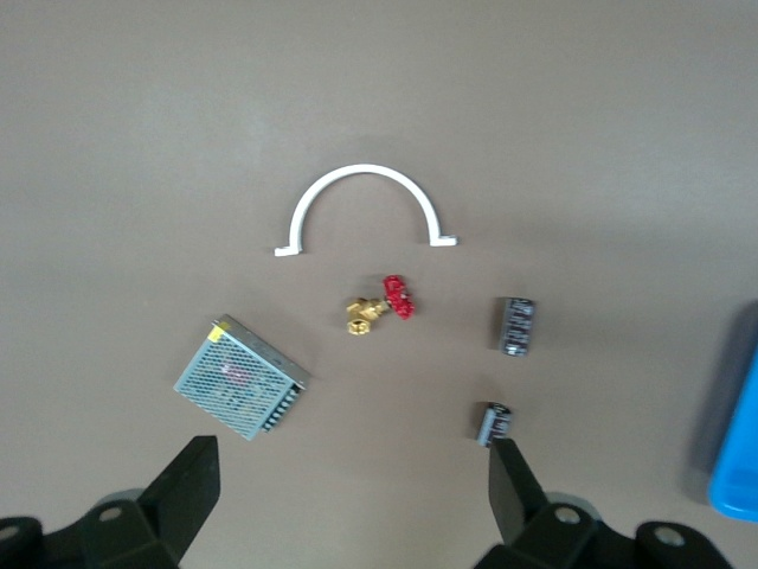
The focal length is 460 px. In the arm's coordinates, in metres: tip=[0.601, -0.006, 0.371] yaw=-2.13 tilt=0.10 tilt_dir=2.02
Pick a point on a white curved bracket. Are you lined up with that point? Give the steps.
White curved bracket: pixel (438, 240)
Spot straight below the gripper: (390, 293)
Offset right in the image ≈ 0.053 m
Offset up in the image ≈ 0.055 m
Image right, in the arm's axes = (cos(yaw), sin(yaw)) = (cos(-2.13), sin(-2.13)) = (-0.531, -0.848)
Image up, in the arm's axes = (-sin(yaw), cos(yaw)) = (0.848, -0.531)
Move = offset right × image right + offset up × image up = 0.053 × (-0.531, -0.848) + 0.055 × (0.848, -0.531) = (0.018, -0.074) m
Goal = tip + move = (0.601, -0.006) + (0.018, -0.074) = (0.619, -0.080) m
Length of the move = √(0.018² + (-0.074)²) = 0.076 m
Lined up (within 0.02 m)? 0.076 ≥ 0.02, so no
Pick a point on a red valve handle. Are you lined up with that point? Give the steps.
Red valve handle: pixel (398, 296)
Spot straight below the gripper: (390, 293)
Offset right in the image ≈ 0.009 m
Offset up in the image ≈ -0.005 m
Image right, in the arm's axes = (cos(yaw), sin(yaw)) = (cos(-2.13), sin(-2.13)) = (-0.531, -0.848)
Image up, in the arm's axes = (-sin(yaw), cos(yaw)) = (0.848, -0.531)
Move = offset right × image right + offset up × image up = 0.009 × (-0.531, -0.848) + (-0.005) × (0.848, -0.531) = (-0.009, -0.005) m
Goal = tip + move = (0.601, -0.006) + (-0.009, -0.005) = (0.592, -0.011) m
Length of the move = √((-0.009)² + (-0.005)²) = 0.010 m
Lined up (within 0.02 m)? 0.010 < 0.02, so yes
